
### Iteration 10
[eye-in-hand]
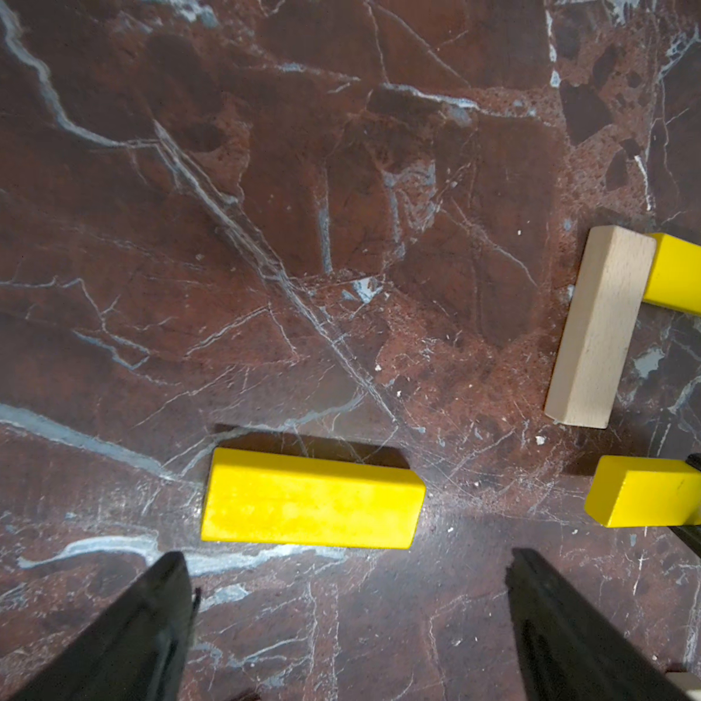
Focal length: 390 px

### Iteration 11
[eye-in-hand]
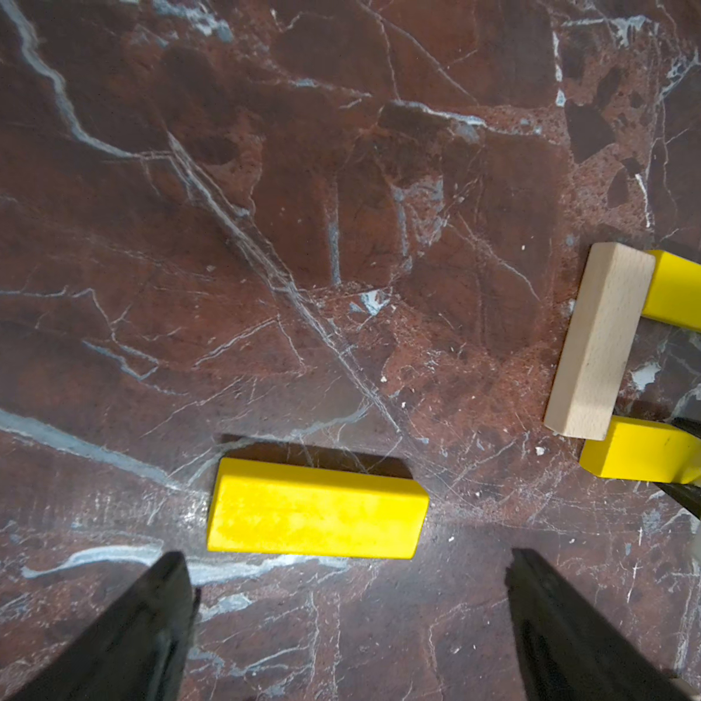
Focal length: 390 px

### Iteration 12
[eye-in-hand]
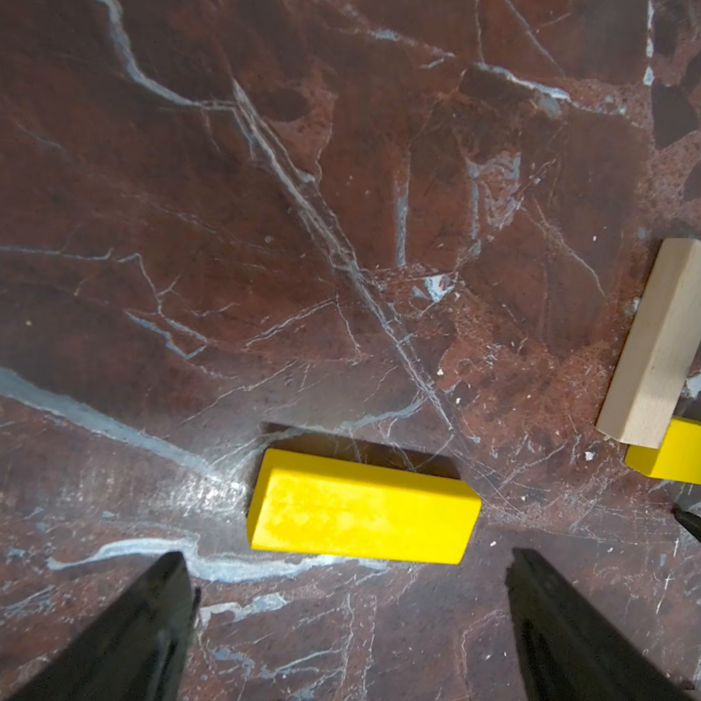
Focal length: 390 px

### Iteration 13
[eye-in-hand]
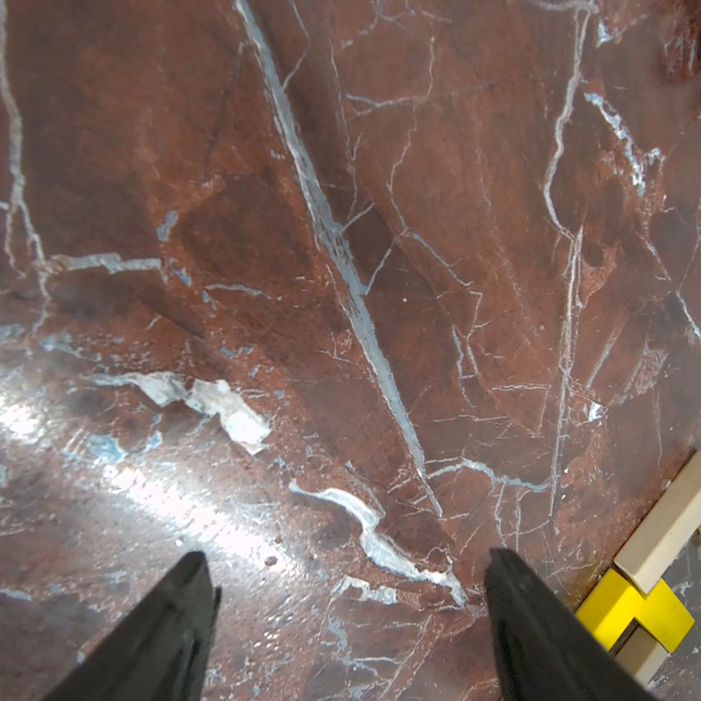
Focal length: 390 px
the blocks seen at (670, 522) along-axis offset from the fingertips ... 0.111 m
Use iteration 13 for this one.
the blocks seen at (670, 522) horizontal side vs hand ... right
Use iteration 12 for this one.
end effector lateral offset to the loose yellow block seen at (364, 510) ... right 0.005 m
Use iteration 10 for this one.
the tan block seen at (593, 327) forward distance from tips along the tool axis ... 0.107 m
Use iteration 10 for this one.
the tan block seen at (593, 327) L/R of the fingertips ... right
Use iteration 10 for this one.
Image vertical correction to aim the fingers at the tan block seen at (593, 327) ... up
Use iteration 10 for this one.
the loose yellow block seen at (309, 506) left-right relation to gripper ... left
